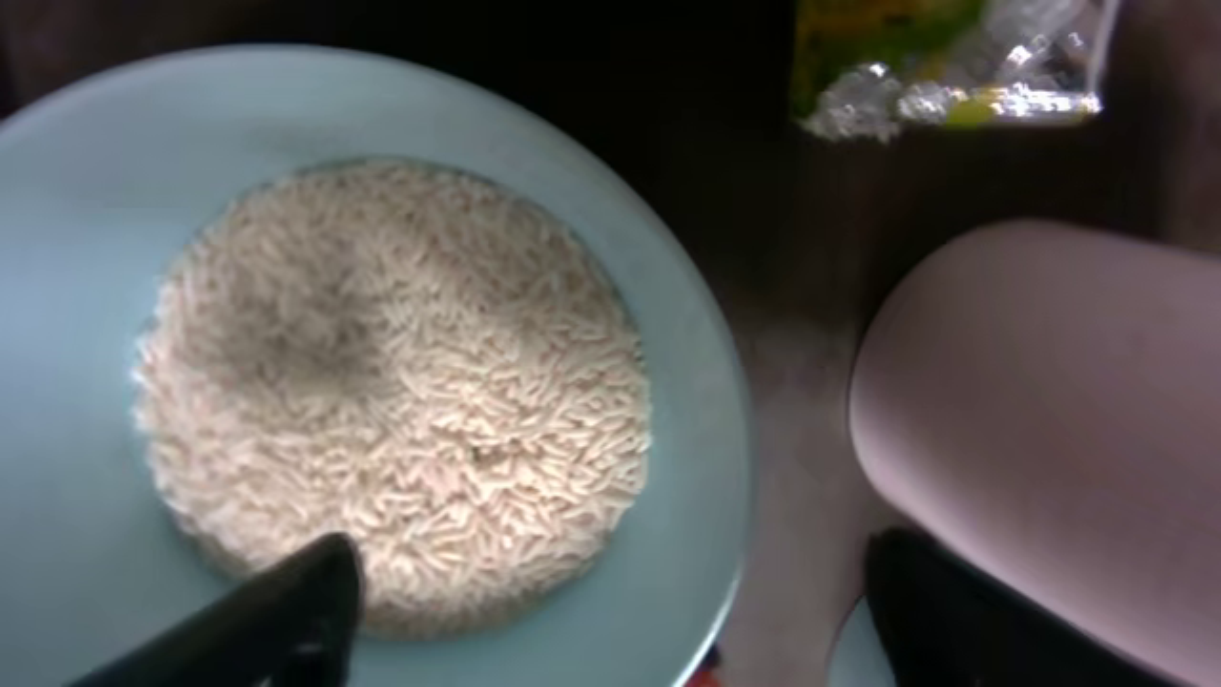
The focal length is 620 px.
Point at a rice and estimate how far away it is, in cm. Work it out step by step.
Location: (392, 380)
Edge pixels: (160, 294), (636, 493)
Span in the image = √((636 − 160)² + (493 − 294)²) = 516 px
Physical span ≈ 9.4 cm
Depth = focal length × physical span ÷ span in the image = 620 × 9.4 ÷ 516 = 11.3 cm
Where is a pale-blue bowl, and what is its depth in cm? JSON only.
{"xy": [145, 144], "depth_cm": 8.5}
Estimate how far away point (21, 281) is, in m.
0.093
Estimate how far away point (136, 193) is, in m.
0.092
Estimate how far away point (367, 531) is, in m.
0.119
